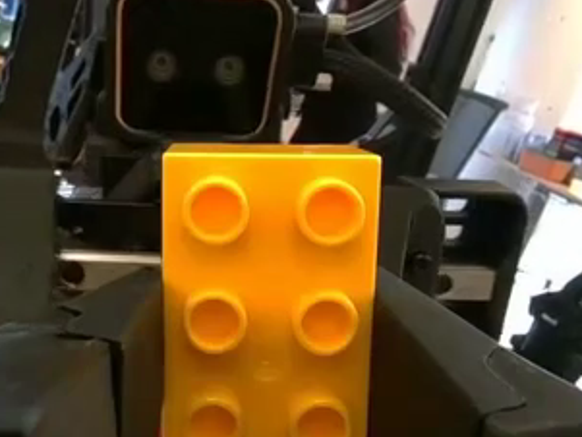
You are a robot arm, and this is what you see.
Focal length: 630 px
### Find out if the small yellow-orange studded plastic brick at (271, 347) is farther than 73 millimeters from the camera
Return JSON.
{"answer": true}

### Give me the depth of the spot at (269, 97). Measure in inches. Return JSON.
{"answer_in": 7.0}

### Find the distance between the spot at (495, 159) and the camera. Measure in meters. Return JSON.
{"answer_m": 4.266}

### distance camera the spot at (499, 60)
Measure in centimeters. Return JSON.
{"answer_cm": 428.0}

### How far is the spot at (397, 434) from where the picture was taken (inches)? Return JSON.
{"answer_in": 3.1}

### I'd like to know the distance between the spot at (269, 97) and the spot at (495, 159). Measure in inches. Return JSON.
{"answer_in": 169.5}

